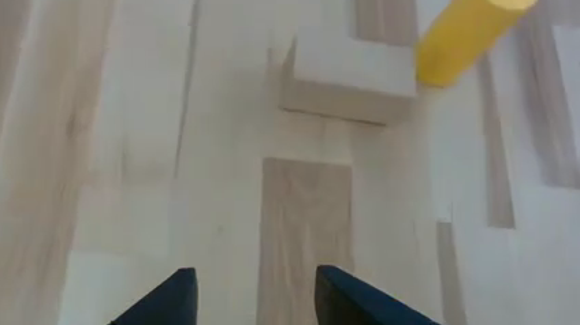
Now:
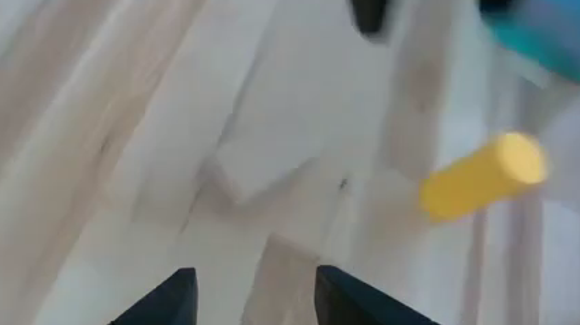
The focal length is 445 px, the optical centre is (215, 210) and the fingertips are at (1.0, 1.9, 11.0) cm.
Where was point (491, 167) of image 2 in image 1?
[481, 5]
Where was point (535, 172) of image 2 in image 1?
out of view
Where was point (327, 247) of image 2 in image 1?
[329, 155]
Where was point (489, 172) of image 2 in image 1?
[479, 13]
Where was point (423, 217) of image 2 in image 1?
[422, 89]
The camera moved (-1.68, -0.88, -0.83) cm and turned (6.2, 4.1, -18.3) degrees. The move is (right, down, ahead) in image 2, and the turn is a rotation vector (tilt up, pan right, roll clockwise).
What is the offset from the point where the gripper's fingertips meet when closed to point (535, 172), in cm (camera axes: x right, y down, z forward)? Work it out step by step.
In image 1: out of view, so can't triangulate
Depth by eye: about 22.3 cm
Right of the camera: about 16.3 cm
Down from the camera: about -1.9 cm
From the fingertips = (right, down, depth) - fingertips = (16.3, -1.9, 22.3) - (1.0, 1.9, 11.0) = (15.3, -3.8, 11.3) cm
Between the fingers? no
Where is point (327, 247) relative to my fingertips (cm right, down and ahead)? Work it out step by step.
In image 1: (329, 155)
Lens distortion: small
With the camera's turn undone = (329, 155) rotated by (-6.2, -4.1, 18.3) degrees = (299, 236)
Disparity in x = 299 - 327 = -28 px
Pixels from centre = 299 - 215 = 84 px
Depth = (focal length * move right - pixels from centre * move ahead) / disparity = (445 * (-1.68) - 84 * (-0.83)) / (-28) = (-747.6 - (-69.72)) / (-28) = -677.88 / (-28) = 24.2 cm
Right of the camera = (x - centre x) * depth / focal length = (327 - 215) * 24.2 / 445 = 6.1 cm
Down from the camera = (y - centre y) * depth / focal length = (247 - 210) * 24.2 / 445 = 2.0 cm
From the fingertips = (right, down, depth) - fingertips = (6.1, 2.0, 24.2) - (1.0, 1.9, 11.0) = (5.1, 0.1, 13.2) cm
Between the fingers? no
